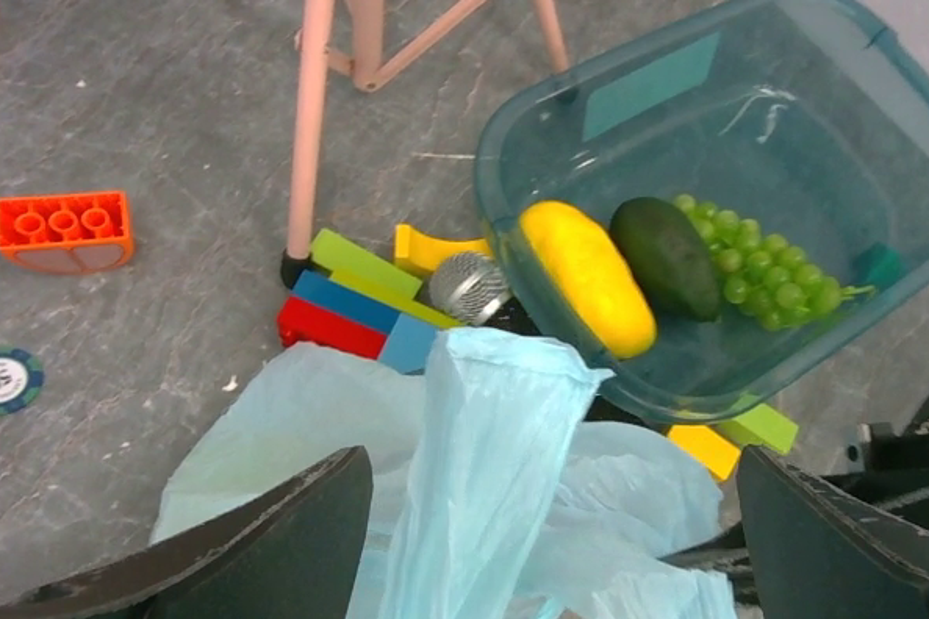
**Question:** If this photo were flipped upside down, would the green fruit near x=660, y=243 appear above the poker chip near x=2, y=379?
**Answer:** no

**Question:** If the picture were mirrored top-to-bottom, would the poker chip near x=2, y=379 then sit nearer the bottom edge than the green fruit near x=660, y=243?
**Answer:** no

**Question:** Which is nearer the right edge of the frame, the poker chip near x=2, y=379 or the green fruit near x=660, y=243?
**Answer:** the green fruit

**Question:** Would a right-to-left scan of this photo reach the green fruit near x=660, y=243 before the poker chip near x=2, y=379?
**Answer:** yes

